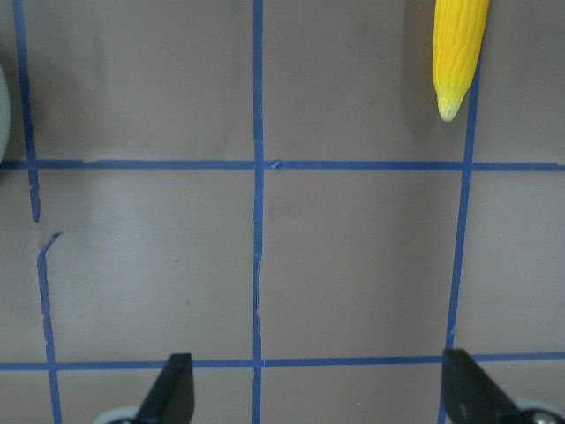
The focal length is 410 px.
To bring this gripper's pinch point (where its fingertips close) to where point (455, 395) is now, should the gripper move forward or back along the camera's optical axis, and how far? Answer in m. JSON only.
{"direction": "back", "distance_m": 0.027}

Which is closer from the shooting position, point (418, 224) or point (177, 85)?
point (177, 85)

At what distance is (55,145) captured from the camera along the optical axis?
434 millimetres

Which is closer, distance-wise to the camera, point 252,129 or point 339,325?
point 252,129

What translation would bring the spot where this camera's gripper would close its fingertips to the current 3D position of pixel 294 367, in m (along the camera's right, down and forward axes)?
(0.001, 0.130, 0.341)

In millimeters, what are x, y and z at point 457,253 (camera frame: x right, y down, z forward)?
(206, 48, 484)

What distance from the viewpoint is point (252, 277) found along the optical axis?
18.73 inches

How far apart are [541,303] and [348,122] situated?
0.330 m

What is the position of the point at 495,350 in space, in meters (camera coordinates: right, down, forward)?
(0.266, 0.172, 0.513)

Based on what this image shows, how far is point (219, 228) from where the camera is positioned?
1.515 feet

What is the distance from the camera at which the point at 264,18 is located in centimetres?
42.0

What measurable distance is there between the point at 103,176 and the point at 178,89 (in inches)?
4.89

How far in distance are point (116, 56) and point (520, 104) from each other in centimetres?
43.7

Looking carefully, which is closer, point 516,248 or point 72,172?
point 72,172

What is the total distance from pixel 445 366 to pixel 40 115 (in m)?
0.450

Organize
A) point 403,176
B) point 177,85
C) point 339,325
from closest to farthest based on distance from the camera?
point 177,85 → point 403,176 → point 339,325

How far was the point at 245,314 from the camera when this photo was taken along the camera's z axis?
48.4cm

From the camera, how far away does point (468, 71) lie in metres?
0.402

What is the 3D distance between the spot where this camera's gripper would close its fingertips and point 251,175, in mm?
312

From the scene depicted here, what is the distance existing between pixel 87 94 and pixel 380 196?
0.333 metres

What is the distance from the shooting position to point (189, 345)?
19.22 inches

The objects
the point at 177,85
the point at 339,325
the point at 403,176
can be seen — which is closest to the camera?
the point at 177,85

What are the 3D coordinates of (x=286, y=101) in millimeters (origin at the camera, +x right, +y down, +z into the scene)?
(3, -120, 438)

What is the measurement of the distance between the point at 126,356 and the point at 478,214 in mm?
447

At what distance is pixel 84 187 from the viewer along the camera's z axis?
44.5 centimetres

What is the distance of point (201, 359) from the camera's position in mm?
493

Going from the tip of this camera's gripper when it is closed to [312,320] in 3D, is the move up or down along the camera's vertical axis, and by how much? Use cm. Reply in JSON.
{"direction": "down", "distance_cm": 7.0}
